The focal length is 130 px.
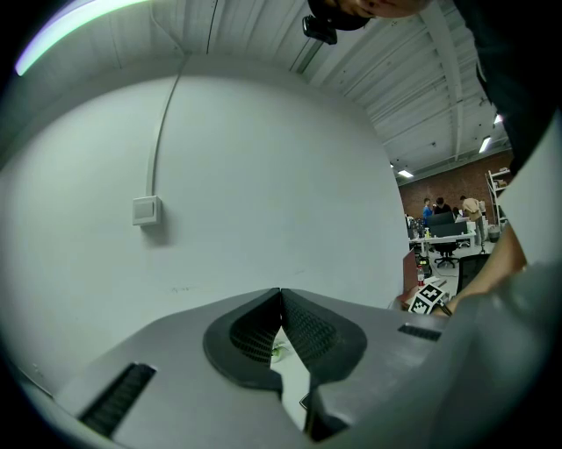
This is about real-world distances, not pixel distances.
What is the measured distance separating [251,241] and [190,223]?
8.90 inches

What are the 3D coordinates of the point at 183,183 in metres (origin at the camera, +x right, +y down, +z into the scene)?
(-0.347, -0.152, 0.408)

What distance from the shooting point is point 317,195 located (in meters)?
0.640

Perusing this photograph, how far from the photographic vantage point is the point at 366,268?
735 millimetres

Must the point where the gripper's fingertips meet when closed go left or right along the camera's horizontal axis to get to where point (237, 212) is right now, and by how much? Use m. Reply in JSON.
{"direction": "left", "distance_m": 0.162}

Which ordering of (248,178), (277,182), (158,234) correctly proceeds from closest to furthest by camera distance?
(158,234), (248,178), (277,182)

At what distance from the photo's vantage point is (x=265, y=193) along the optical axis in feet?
1.741

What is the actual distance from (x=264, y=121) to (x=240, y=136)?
0.184 m

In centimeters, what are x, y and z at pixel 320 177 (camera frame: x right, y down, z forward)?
(21.7, -25.7, 66.9)

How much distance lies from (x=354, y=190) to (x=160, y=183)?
100.3 centimetres

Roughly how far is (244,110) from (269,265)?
0.760 metres

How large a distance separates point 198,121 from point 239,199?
428 millimetres

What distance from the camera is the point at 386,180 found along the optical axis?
42.11 inches

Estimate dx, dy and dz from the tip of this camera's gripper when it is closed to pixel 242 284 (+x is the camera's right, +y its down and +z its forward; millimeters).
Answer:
(-139, 158, 334)

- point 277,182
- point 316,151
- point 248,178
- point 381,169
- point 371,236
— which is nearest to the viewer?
point 248,178

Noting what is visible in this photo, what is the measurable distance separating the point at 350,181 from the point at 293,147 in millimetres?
435

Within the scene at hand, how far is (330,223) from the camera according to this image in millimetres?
649

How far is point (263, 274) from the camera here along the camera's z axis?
18.92 inches

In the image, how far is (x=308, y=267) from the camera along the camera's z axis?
1.842ft

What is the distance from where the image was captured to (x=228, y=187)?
0.474 m

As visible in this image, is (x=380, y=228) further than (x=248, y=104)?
Yes

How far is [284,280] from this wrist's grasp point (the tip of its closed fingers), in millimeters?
431

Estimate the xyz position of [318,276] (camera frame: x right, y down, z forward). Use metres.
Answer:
(0.179, 0.235, 0.576)

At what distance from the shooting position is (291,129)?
2.127ft

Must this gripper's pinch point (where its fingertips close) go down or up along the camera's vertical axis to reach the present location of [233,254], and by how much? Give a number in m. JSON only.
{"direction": "down", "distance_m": 0.049}

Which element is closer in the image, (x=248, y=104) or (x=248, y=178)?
(x=248, y=178)

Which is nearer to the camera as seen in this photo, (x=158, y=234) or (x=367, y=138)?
(x=158, y=234)
